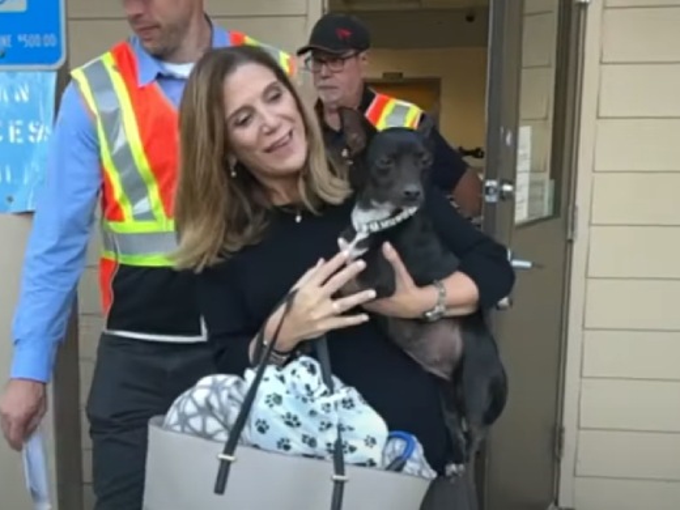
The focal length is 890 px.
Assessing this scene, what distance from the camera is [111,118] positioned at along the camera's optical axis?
1710 millimetres

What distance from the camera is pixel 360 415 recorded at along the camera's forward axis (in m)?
1.27

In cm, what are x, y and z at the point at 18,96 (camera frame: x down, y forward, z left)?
(-33, 182, 66)

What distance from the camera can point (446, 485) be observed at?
1403 mm

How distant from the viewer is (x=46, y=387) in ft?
5.91

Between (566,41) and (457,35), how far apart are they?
13.8 ft

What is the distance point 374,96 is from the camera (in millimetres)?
3000

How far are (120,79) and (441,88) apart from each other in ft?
19.7

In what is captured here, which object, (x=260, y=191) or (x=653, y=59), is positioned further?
(x=653, y=59)

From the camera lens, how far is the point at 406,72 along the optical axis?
7447mm

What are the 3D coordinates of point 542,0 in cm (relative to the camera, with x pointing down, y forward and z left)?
(-76, 268, -60)

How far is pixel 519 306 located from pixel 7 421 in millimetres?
1517

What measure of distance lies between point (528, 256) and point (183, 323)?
4.19 feet

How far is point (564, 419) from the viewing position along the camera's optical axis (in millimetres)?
3229

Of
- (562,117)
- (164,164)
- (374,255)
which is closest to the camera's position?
(374,255)

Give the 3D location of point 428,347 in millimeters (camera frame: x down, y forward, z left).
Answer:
(147, 1425, -140)

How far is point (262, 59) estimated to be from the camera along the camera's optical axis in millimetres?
1365

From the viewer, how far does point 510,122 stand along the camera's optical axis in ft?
8.00

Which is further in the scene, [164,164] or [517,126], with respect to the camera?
[517,126]

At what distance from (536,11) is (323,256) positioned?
62.4 inches

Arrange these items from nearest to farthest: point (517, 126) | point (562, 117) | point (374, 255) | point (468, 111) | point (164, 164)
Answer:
1. point (374, 255)
2. point (164, 164)
3. point (517, 126)
4. point (562, 117)
5. point (468, 111)

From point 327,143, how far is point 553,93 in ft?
5.20

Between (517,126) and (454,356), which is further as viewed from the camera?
(517,126)
